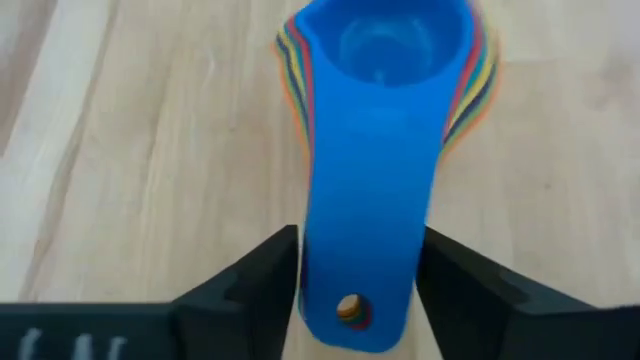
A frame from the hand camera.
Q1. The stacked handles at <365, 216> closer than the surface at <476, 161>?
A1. Yep

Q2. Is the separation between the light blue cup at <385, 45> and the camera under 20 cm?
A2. Yep

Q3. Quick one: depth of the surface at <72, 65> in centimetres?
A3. Looks like 20.1 cm.

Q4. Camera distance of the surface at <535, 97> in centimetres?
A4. About 16.8 cm.

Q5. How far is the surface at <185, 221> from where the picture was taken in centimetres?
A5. It's roughly 16.4 cm from the lens.

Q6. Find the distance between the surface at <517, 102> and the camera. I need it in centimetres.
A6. I'd estimate 16.8 cm.

